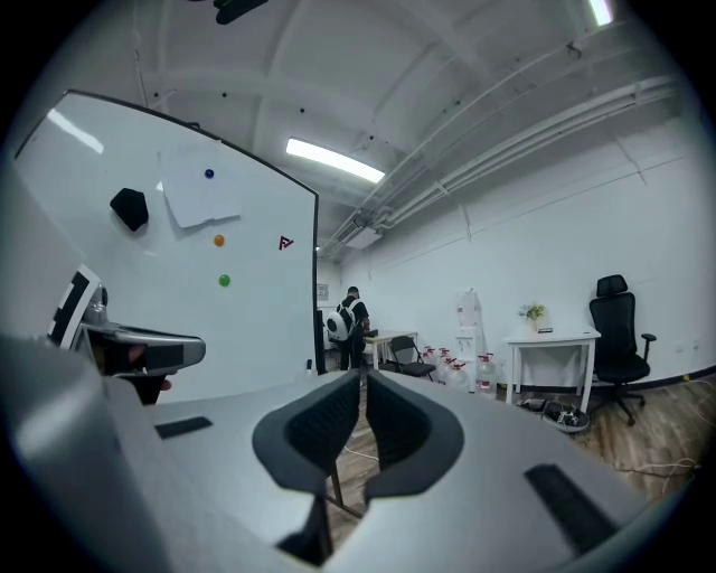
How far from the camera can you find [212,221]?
0.383m

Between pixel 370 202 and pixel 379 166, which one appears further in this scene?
pixel 370 202

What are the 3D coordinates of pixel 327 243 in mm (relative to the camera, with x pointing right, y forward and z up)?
(-944, 4545, 1213)

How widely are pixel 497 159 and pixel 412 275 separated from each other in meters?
2.345

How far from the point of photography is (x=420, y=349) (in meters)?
2.930

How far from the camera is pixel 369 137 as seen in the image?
6.945 ft

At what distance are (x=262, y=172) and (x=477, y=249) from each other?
2.620 m

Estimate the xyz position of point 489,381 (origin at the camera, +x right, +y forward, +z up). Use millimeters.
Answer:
(1516, 1561, -1113)

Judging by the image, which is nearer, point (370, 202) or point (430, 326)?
point (430, 326)

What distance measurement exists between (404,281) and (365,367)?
2.100 m

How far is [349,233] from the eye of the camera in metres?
3.723

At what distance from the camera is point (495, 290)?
1903mm

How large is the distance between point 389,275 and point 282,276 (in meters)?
3.383

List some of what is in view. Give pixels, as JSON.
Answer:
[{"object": "backpack", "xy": [349, 318]}]

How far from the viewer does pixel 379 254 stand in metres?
4.196

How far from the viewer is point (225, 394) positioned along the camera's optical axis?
1.130 feet

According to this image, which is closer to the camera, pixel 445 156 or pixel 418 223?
pixel 445 156

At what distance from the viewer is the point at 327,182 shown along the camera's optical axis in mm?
2731
